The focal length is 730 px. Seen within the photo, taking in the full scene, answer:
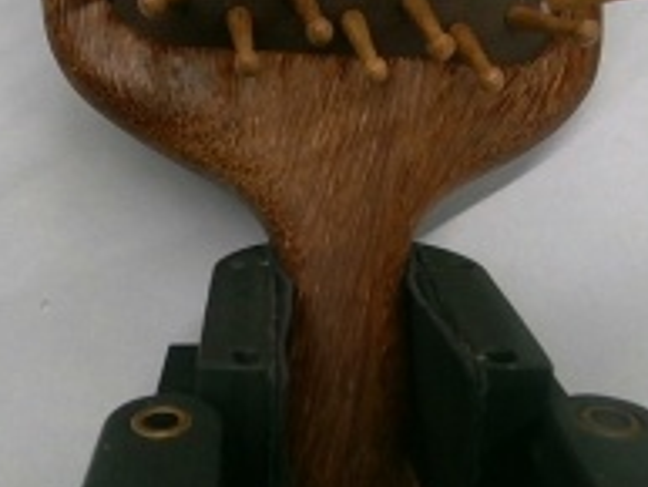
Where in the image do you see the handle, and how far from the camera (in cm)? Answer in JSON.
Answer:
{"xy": [347, 418], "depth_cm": 8.2}

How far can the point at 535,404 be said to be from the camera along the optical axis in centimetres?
7.1

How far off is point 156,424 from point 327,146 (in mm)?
38

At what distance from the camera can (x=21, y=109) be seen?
0.115 m

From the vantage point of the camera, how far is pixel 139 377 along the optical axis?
0.354 feet

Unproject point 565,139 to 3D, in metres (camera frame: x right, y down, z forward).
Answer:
(0.038, -0.016, 0.119)

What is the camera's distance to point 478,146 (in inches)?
3.55

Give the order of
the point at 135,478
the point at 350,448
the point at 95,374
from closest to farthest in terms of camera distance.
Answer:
the point at 135,478
the point at 350,448
the point at 95,374

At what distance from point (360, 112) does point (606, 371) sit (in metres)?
0.058

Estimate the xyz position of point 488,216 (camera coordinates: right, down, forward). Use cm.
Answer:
(2.5, -0.4, 11.6)

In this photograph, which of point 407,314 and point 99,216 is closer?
point 407,314

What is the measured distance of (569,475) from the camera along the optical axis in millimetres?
64

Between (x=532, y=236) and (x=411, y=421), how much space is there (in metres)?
0.044

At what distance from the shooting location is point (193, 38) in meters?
0.085

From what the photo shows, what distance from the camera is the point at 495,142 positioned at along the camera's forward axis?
9.1cm

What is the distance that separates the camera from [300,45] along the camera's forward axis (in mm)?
86

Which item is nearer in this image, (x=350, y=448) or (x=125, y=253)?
(x=350, y=448)

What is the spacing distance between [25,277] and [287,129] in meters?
0.052
